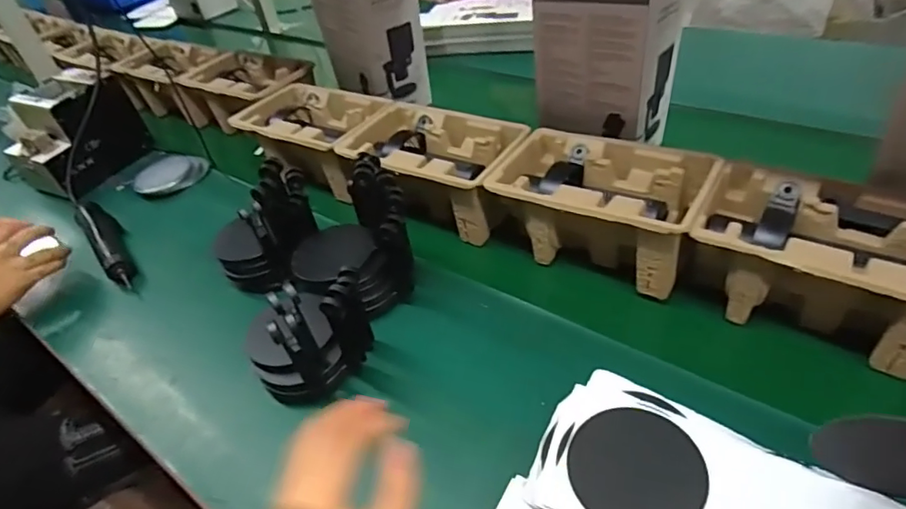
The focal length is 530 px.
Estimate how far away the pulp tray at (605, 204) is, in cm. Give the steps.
Opposite edges: (493, 171), (690, 228)
Physical size parallel to the image plane ≈ 23.8 cm
Size in pixels = √((690 − 493)² + (228 − 171)²) = 205 px
Distance from the camera = focal length × physical size / size in pixels = 530 × 23.8 / 205 = 61.5 cm
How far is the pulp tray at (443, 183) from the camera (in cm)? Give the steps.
Opposite edges: (334, 150), (502, 205)
Physical size parallel to the image plane ≈ 24.0 cm
Size in pixels = √((502 − 334)² + (205 − 150)²) = 177 px
Distance from the camera = focal length × physical size / size in pixels = 530 × 24.0 / 177 = 71.9 cm
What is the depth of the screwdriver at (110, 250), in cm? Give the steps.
Opposite edges: (83, 202), (133, 290)
Physical size parallel to the image plane ≈ 14.3 cm
Size in pixels = √((133 − 83)² + (290 − 202)²) = 101 px
Distance from the camera = focal length × physical size / size in pixels = 530 × 14.3 / 101 = 75.0 cm
